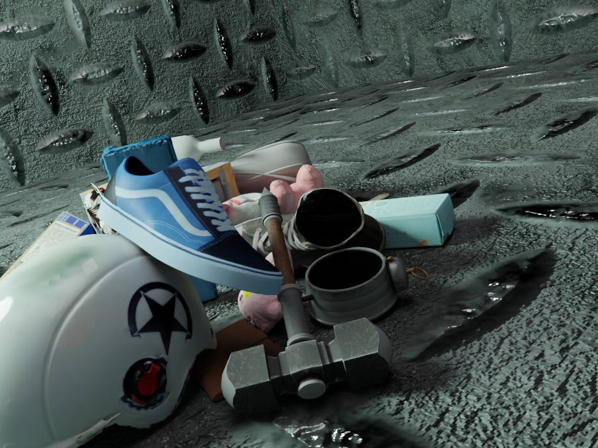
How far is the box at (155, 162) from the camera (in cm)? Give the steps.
Opposite edges: (154, 137), (203, 302)
Actual size across the line of sight ≈ 22.3 cm
Size in pixels = √((203 − 154)² + (302 − 137)²) = 172 px
Focal length ≈ 590 px
Distance from the camera = focal length × actual size / size in pixels = 590 × 22.3 / 172 = 76.5 cm
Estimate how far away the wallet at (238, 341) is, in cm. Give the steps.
Opposite edges: (195, 380), (258, 329)
Actual size across the line of sight ≈ 8.5 cm
Size in pixels = √((258 − 195)² + (380 − 329)²) = 81 px
Distance from the camera = focal length × actual size / size in pixels = 590 × 8.5 / 81 = 61.9 cm
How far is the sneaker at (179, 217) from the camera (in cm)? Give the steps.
Opposite edges: (115, 170), (281, 283)
Actual size across the line of sight ≈ 20.2 cm
Size in pixels = √((281 − 115)² + (283 − 170)²) = 201 px
Distance from the camera = focal length × actual size / size in pixels = 590 × 20.2 / 201 = 59.3 cm
